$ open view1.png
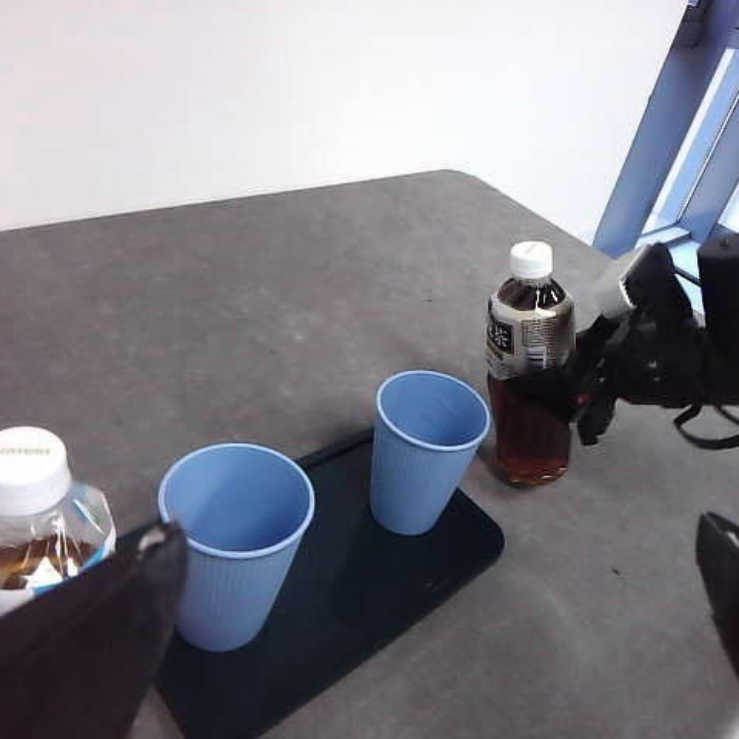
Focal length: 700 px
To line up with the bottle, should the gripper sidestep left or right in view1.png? right
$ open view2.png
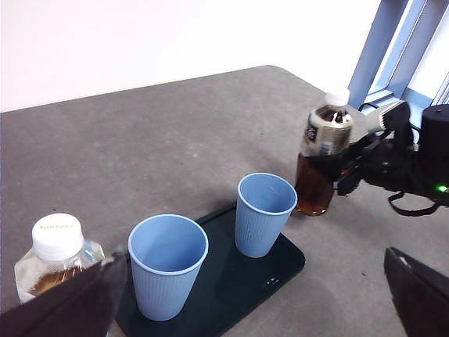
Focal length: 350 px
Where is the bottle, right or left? right
